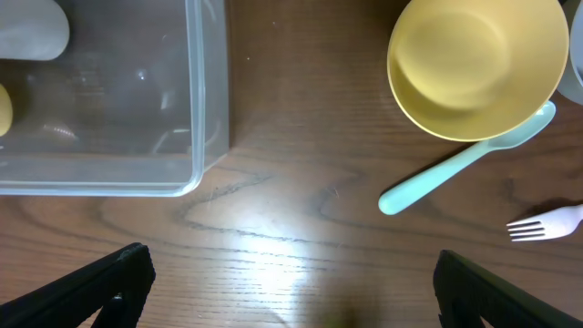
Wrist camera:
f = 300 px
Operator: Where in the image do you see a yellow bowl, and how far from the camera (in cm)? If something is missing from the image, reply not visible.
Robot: (474, 63), 25 cm
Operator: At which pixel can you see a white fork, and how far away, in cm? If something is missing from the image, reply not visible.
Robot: (547, 223), 26 cm
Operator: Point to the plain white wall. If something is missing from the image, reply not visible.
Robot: not visible
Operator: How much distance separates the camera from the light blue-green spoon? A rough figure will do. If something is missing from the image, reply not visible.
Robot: Approx. 26 cm
